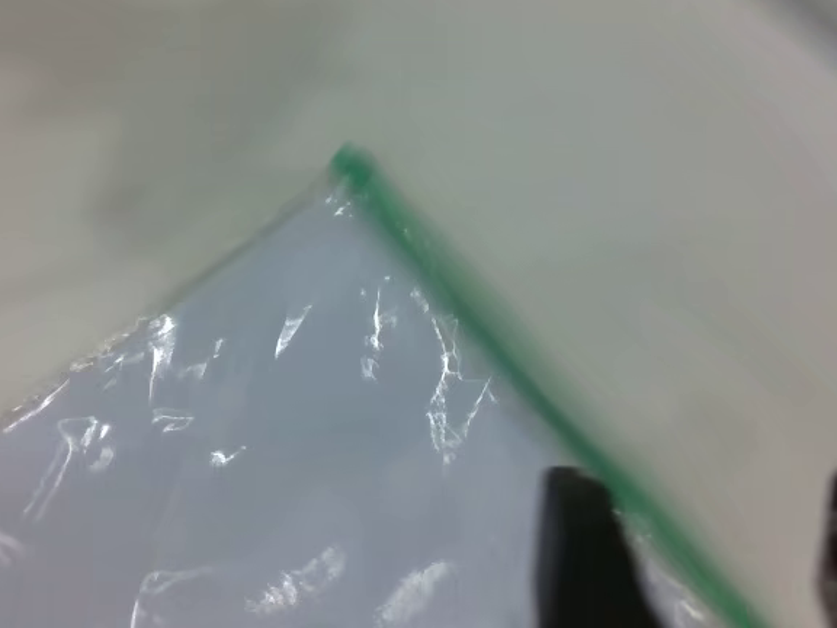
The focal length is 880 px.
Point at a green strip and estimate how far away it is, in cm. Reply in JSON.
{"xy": [461, 290], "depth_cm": 37.5}
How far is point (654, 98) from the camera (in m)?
0.40
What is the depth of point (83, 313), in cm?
39.6
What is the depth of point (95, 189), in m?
0.42
